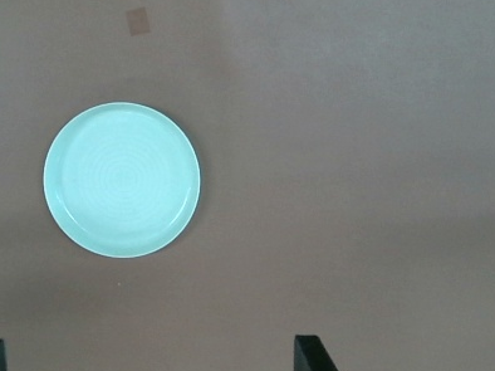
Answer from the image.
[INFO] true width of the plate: 186 mm
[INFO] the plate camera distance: 585 mm
